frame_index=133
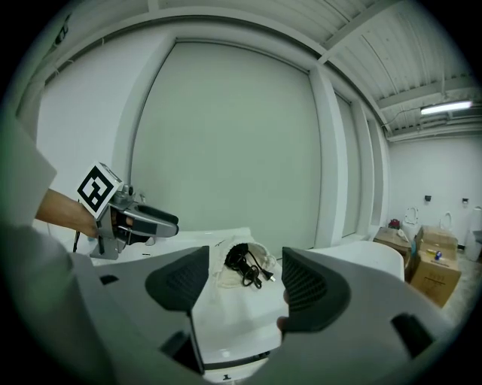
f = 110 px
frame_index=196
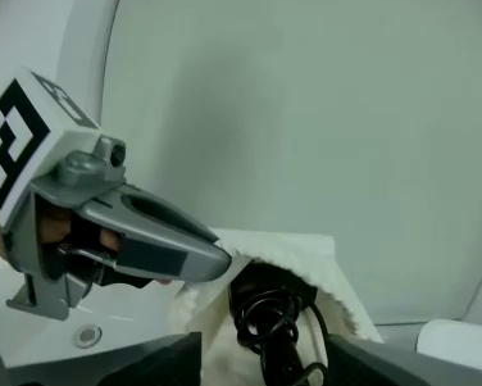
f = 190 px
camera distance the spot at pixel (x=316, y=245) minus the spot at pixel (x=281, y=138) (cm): -12.2
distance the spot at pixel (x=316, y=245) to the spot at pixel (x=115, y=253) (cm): 38.9
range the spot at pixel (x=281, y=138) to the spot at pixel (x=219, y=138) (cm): 16.7
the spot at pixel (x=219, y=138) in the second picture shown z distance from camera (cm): 55.0
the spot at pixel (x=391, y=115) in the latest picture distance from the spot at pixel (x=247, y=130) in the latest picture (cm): 40.4
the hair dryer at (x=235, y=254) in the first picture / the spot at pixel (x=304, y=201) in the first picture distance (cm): 80.9
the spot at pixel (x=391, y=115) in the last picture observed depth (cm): 45.6
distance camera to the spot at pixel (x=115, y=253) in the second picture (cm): 10.9
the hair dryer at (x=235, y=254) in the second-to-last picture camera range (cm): 37.0
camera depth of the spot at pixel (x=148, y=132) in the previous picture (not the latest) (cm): 57.1
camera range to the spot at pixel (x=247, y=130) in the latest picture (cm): 53.4
